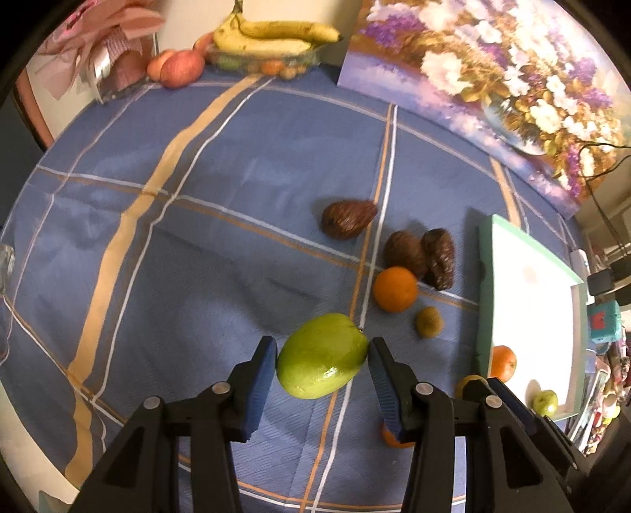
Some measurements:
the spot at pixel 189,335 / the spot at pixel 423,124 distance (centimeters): 41.1
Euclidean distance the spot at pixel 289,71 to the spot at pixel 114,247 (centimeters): 34.3
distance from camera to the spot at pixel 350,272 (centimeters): 20.0
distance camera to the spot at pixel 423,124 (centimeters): 29.8
